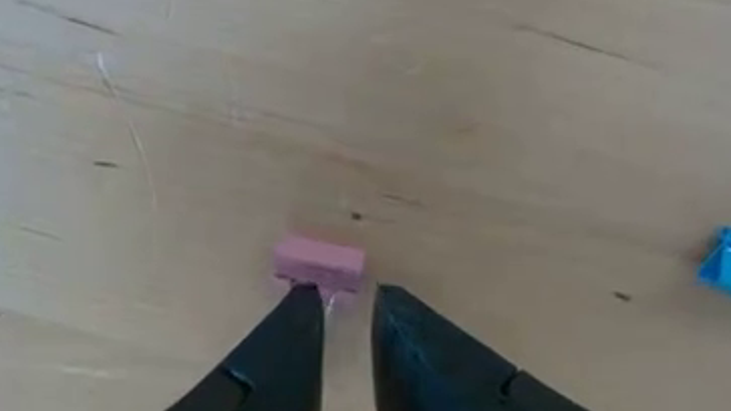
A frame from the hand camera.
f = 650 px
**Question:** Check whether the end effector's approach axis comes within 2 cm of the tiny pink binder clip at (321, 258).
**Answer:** Yes.

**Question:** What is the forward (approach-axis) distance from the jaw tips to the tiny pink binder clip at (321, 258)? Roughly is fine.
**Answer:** 1 cm along the approach axis.

